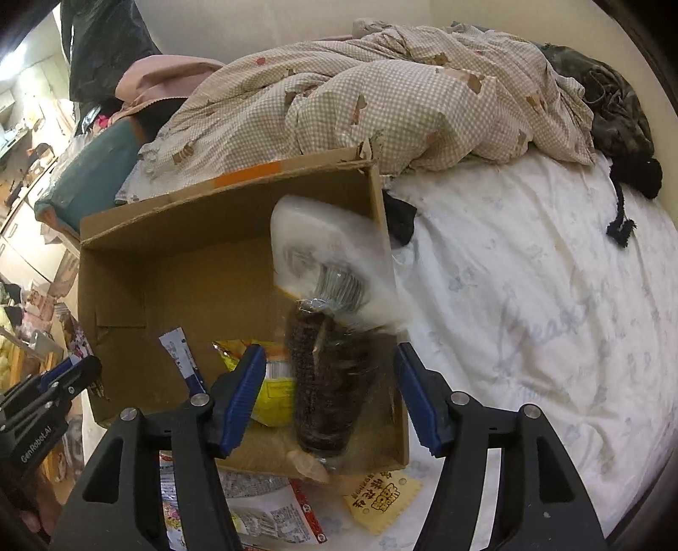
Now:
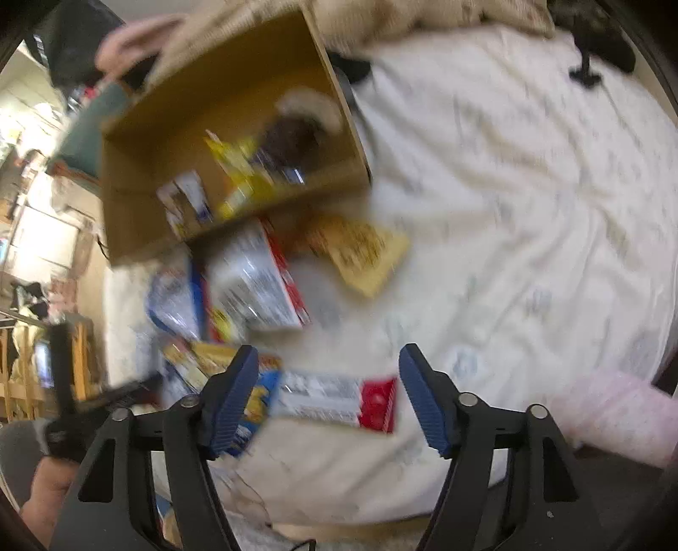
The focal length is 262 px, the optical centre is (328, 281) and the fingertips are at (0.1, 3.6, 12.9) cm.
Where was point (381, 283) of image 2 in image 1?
[386, 524]
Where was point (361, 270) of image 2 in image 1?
[370, 512]
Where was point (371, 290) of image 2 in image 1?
[376, 529]
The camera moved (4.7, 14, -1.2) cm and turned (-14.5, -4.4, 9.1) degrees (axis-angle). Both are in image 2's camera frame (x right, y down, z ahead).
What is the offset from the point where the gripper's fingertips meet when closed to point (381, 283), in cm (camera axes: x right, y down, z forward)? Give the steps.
Match in image 1: (386, 524)
Lens distortion: too large to triangulate
Estimated depth ≈ 18.3 cm
Right of the camera = (x − centre x) × depth / focal length = (381 − 328) × 18.3 / 262 = 3.7 cm
Down from the camera = (y − centre y) × depth / focal length = (283 − 281) × 18.3 / 262 = 0.1 cm
From the fingertips = (right, down, depth) − fingertips = (3.7, 0.1, 18.3) − (0.1, 3.6, 12.9) = (3.6, -3.5, 5.4) cm
If I closed now, would that point be between the fingertips? no
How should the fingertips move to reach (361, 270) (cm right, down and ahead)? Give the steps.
Match in image 1: (370, 512)
Lens distortion: too large to triangulate
Estimated depth ≈ 19.1 cm
Right of the camera = (x − centre x) × depth / focal length = (361 − 328) × 19.1 / 262 = 2.4 cm
Down from the camera = (y − centre y) × depth / focal length = (270 − 281) × 19.1 / 262 = -0.8 cm
From the fingertips = (right, down, depth) − fingertips = (2.4, -0.8, 19.1) − (0.1, 3.6, 12.9) = (2.3, -4.4, 6.2) cm
If I closed now, would that point be between the fingertips? no
